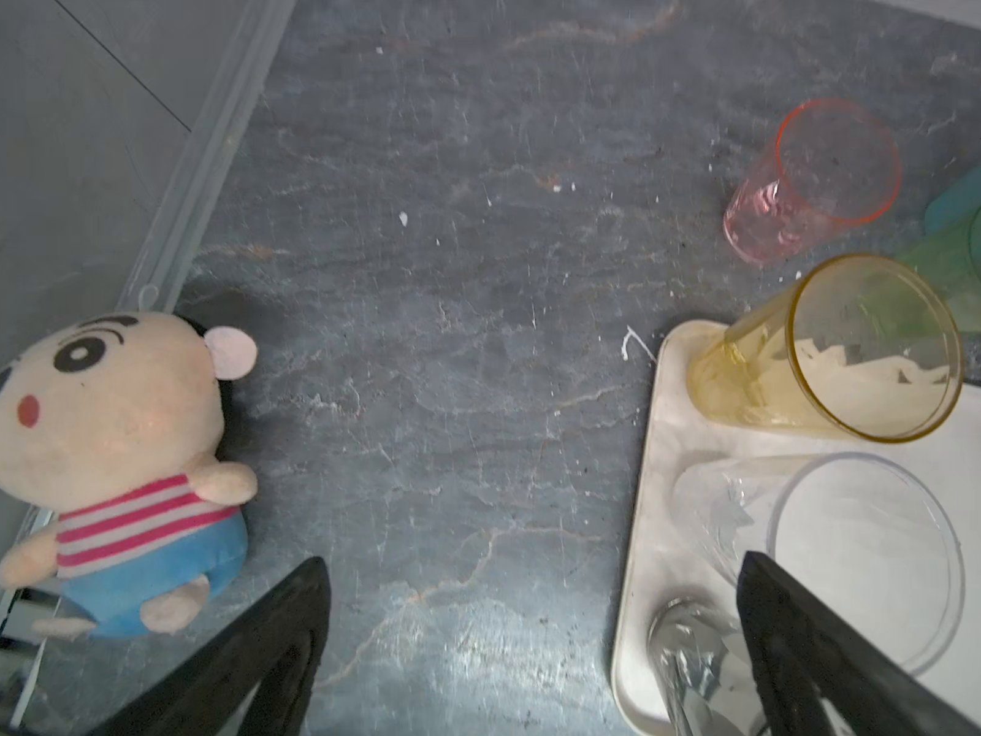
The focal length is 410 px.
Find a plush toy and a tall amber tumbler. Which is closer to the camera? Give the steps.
Plush toy: pixel (92, 430), depth ~ 21.3 cm
Tall amber tumbler: pixel (845, 374), depth ~ 23.7 cm
Compare the depths: 21.3 < 23.7
Closer: plush toy
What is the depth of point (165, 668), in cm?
26.9
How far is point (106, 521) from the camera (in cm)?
22.1
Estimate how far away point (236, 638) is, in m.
0.070
